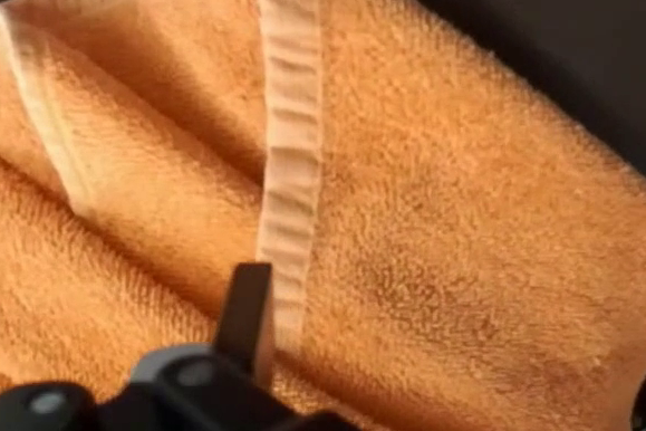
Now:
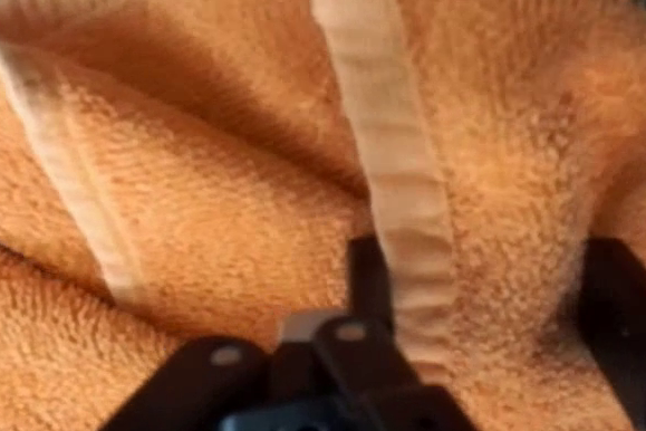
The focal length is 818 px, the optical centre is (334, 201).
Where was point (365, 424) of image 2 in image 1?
on the gripper
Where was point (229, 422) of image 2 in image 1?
on the gripper
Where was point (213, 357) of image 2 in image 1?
on the gripper
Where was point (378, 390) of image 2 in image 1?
on the gripper
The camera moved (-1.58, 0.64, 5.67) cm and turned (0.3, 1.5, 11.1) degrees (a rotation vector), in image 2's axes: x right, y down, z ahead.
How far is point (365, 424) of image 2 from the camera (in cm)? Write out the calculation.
Same point in image 1: it moves with the camera, so can't triangulate
Depth ~ 9.8 cm
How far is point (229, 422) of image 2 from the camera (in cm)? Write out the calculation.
Same point in image 1: it moves with the camera, so can't triangulate
Depth ~ 10.8 cm
